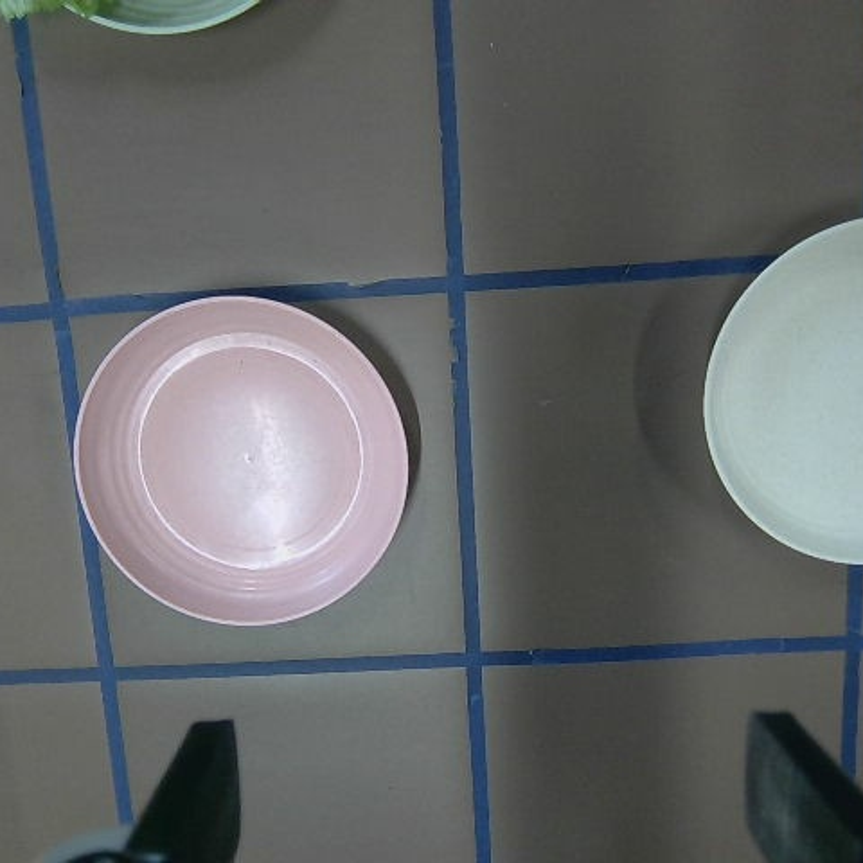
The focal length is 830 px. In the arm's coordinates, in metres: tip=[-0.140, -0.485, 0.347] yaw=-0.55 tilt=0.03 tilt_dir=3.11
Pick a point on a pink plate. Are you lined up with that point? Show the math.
Pink plate: pixel (243, 457)
Going straight down, the gripper lands at: (463, 451)
Error right in the picture ~ -0.138 m
Error up in the picture ~ 0.000 m
Picture right, in the arm's axes = (cos(yaw), sin(yaw)) = (cos(-0.55), sin(-0.55)) = (0.853, -0.523)
Picture up, in the arm's axes = (-sin(yaw), cos(yaw)) = (0.523, 0.853)
Move = error right * picture right + error up * picture up = -0.138 * (0.853, -0.523) + 0.000 * (0.523, 0.853) = (-0.118, 0.072) m
New position = tip + move = (-0.140, -0.485) + (-0.118, 0.072) = (-0.258, -0.413) m
Length of the move = sqrt((-0.118)**2 + 0.072**2) = 0.138 m
Lined up (within 0.02 m)? 0.138 >= 0.02, so no
